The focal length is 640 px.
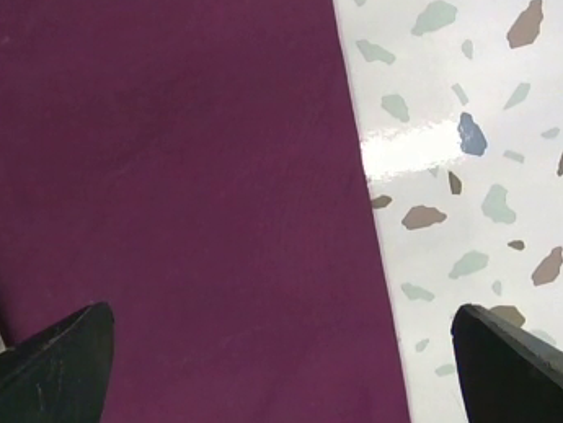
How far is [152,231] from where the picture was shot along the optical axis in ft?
0.985

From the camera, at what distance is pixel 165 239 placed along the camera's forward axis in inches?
11.88

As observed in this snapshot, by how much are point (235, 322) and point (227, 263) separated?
32 millimetres

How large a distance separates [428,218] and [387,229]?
2.0 centimetres

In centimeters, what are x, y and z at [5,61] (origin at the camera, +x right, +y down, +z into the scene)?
(-11.6, -6.3, 27.4)

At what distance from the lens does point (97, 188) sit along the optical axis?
0.959 ft

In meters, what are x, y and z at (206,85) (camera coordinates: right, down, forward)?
(-0.033, -0.054, 0.282)

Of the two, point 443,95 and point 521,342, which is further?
point 443,95

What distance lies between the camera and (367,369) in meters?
0.331

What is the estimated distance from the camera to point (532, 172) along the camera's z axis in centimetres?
30.5

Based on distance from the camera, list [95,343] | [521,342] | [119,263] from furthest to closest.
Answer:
1. [119,263]
2. [95,343]
3. [521,342]

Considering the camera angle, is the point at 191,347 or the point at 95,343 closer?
the point at 95,343

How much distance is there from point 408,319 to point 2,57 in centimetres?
22.4

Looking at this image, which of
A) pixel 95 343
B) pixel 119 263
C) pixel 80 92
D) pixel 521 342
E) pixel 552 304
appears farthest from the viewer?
pixel 552 304

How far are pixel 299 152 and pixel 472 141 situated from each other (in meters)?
0.081

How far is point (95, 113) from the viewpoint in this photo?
28.2 centimetres

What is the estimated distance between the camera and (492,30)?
0.284m

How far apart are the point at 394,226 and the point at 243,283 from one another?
0.254 ft

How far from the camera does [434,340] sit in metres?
0.330

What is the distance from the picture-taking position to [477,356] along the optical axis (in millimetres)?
129

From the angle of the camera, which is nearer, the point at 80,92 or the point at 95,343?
the point at 95,343

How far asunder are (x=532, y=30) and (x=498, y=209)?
83 millimetres

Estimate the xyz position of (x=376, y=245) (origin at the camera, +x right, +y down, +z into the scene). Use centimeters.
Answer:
(4.6, 1.7, 31.1)
